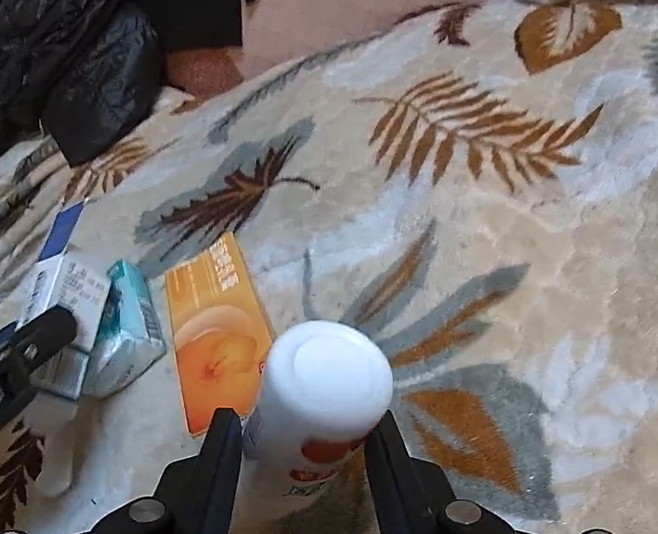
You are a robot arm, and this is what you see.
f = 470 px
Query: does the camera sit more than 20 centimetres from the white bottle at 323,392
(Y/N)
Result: N
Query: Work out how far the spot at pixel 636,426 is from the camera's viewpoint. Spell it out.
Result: Thirteen centimetres
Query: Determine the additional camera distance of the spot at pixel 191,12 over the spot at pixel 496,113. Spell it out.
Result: Eighteen centimetres
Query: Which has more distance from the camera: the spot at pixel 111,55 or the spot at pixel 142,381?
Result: The spot at pixel 111,55
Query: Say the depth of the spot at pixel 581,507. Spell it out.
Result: Twelve centimetres
